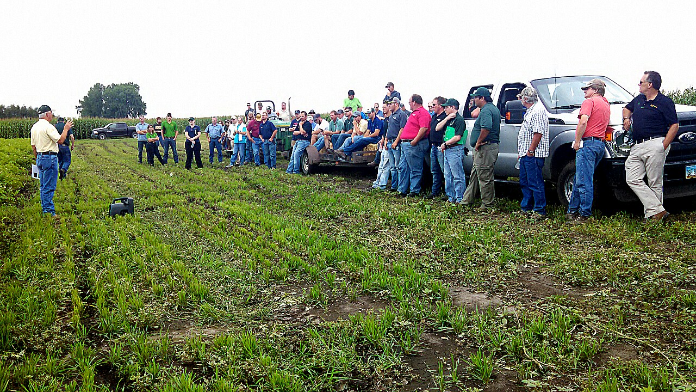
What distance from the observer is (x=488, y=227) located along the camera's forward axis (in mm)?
7031

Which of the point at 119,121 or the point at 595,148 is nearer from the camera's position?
the point at 595,148

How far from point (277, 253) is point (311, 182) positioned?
22.2ft

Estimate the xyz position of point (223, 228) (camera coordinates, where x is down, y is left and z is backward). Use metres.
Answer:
(0.50, 1.92, -7.78)

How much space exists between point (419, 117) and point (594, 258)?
5.22 meters

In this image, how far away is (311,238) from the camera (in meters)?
6.78

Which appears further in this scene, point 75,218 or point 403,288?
point 75,218

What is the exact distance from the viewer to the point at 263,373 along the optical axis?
3.41 meters

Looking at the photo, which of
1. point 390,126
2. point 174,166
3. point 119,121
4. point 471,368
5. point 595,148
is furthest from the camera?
point 119,121

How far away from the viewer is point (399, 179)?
34.7 feet

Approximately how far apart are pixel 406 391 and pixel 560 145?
5.70 m

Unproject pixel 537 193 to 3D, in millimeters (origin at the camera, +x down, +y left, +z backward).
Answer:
(-37, -2897, -7727)

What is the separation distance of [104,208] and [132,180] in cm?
478

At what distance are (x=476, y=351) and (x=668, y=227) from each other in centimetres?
413

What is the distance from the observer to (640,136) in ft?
21.6

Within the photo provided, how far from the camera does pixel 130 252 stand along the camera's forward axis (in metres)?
6.42

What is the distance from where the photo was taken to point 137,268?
19.3 ft

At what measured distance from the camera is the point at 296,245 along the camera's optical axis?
256 inches

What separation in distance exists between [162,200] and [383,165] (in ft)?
15.8

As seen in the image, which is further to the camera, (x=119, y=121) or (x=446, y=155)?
(x=119, y=121)

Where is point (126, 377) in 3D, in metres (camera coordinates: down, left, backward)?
(1.26, 1.53, -3.51)

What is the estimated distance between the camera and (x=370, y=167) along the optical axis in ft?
41.5

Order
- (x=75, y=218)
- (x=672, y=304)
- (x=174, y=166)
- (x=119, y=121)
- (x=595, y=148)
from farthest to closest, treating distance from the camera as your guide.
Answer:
(x=119, y=121) > (x=174, y=166) > (x=75, y=218) > (x=595, y=148) > (x=672, y=304)
